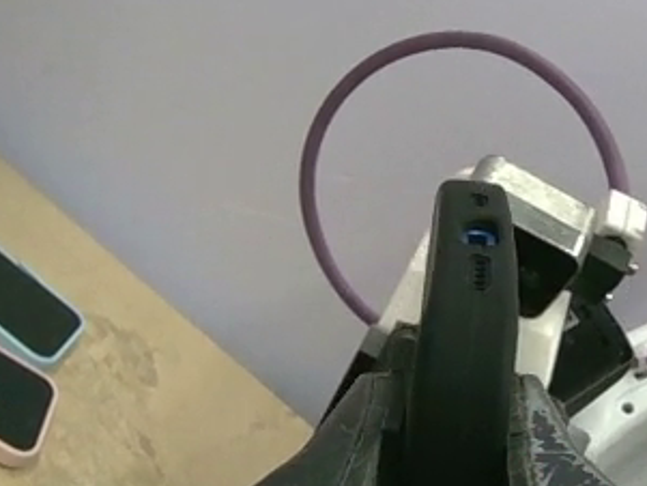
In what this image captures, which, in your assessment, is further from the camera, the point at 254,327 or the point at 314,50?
the point at 254,327

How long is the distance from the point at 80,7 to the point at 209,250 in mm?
219

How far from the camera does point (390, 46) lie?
74.5cm

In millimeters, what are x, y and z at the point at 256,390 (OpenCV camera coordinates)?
(-51, 124, 803)

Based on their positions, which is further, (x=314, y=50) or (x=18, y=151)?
(x=18, y=151)

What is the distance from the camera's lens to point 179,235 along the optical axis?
2.695 ft

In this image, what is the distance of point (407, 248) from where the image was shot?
2.597 feet

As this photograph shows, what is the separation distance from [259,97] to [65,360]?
25.8 centimetres

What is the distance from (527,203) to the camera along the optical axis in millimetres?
276

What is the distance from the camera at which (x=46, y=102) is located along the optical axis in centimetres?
80.6

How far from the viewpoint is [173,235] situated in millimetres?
822

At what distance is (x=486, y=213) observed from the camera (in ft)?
0.434

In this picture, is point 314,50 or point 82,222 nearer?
point 314,50

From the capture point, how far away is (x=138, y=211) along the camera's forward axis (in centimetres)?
82.1

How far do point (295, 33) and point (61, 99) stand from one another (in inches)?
7.88

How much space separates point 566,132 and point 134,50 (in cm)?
35.5

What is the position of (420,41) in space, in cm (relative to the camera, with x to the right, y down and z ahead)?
(7.8, -15.7, 72.3)

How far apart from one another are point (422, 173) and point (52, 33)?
31.4 cm

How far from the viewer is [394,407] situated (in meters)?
0.122

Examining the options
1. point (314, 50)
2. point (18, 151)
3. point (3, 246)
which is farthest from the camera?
point (18, 151)

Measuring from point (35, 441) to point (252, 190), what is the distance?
304 mm

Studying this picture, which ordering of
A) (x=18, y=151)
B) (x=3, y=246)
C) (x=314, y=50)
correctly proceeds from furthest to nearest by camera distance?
(x=18, y=151), (x=314, y=50), (x=3, y=246)

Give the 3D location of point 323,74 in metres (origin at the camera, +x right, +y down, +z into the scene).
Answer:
(0.003, -0.137, 0.763)
